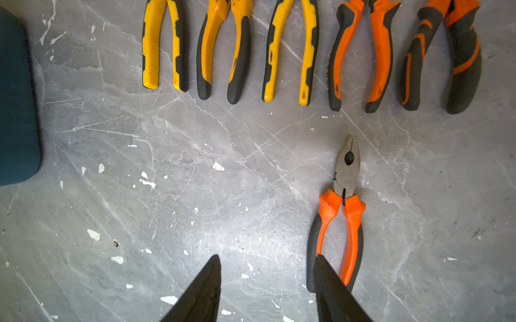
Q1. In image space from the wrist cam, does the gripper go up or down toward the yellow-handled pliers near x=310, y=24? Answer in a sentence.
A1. To aim directly at the yellow-handled pliers near x=310, y=24, the end effector must shift, in its own camera frame, up.

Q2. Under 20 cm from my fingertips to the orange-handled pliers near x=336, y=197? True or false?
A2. True

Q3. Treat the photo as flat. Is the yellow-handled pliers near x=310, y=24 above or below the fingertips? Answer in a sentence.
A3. In the photo, the yellow-handled pliers near x=310, y=24 is above the fingertips.

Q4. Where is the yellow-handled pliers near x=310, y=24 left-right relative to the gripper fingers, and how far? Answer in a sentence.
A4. The side-to-side move that centers the gripper on the yellow-handled pliers near x=310, y=24 is 4 cm right.

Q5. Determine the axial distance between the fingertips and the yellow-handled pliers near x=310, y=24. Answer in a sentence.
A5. The along-axis distance from the fingertips to the yellow-handled pliers near x=310, y=24 works out to 15 cm.

